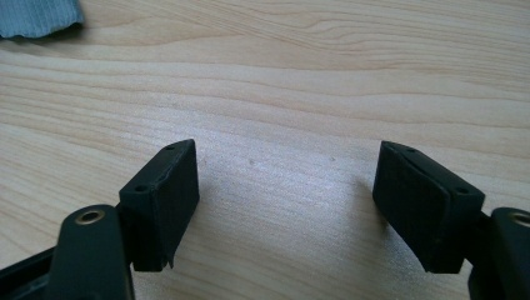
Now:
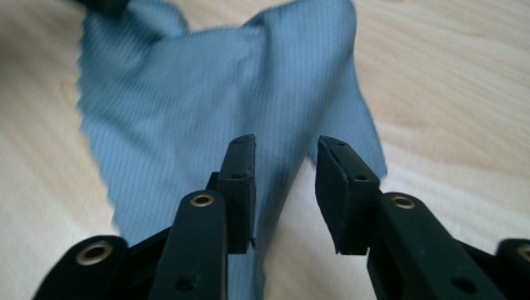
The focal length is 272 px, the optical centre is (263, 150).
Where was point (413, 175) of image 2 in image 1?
[121, 64]
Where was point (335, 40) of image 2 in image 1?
out of view
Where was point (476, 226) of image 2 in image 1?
[186, 88]
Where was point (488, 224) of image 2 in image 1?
[197, 82]
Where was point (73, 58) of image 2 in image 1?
out of view
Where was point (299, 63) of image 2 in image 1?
out of view
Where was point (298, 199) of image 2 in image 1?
out of view
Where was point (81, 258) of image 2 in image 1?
on the gripper
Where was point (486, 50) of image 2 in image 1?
out of view
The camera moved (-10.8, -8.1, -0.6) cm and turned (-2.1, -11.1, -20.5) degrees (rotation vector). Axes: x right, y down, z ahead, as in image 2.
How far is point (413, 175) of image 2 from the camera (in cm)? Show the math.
In image 1: (121, 64)
Lens distortion: small
With the camera's turn undone = (121, 64) rotated by (2.1, 11.1, 20.5) degrees = (218, 26)
Parallax in x = 218 - 413 = -195 px
Pixels from centre = 218 - 263 = -45 px
Depth = (focal length × move right - pixels from centre × move ahead) / parallax = (272 × (-10.8) - (-45) × (-0.6)) / (-195) = (-2937.6 - 27) / (-195) = -2964.6 / (-195) = 15.2 cm
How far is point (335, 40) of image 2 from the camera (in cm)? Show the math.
In image 1: out of view, so can't triangulate
Depth by eye ≈ 12.7 cm
